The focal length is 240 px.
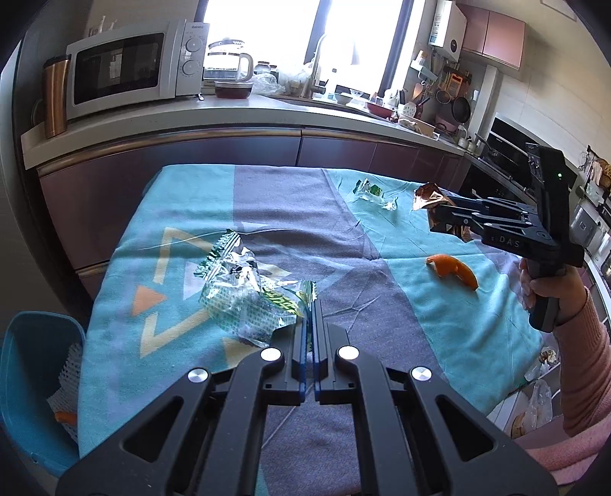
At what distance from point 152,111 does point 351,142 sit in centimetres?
59.7

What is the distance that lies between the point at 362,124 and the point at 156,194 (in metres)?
0.664

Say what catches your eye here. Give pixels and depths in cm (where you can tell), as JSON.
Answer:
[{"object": "blue plastic bin", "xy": [34, 382]}, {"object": "crinkled clear-and-green plastic wrapper", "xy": [244, 294]}, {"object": "curved orange peel", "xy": [453, 269], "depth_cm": 26.9}, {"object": "teal-and-grey patterned tablecloth", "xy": [290, 214], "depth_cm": 29.6}, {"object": "small clear-and-green candy wrapper", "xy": [372, 193]}]

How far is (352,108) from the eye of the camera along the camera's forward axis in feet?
3.725

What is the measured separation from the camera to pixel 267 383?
0.067m

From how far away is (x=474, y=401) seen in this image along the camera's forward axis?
0.459ft

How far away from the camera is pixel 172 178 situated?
12.07 inches

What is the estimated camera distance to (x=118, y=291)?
153 millimetres

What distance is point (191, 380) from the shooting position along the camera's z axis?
0.201ft

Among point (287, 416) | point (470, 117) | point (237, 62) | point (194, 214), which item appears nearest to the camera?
point (287, 416)

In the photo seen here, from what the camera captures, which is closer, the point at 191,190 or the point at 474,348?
the point at 474,348

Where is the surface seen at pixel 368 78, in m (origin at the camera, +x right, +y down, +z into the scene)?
(0.429, -1.195, 1.307)

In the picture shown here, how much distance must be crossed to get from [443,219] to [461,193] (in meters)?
1.539

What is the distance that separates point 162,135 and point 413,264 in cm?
53.1

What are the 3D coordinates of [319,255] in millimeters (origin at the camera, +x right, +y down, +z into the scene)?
(13, 8, 251)

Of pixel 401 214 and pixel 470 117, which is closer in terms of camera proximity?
pixel 401 214

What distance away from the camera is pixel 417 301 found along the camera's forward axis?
0.750ft

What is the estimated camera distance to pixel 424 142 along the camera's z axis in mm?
946
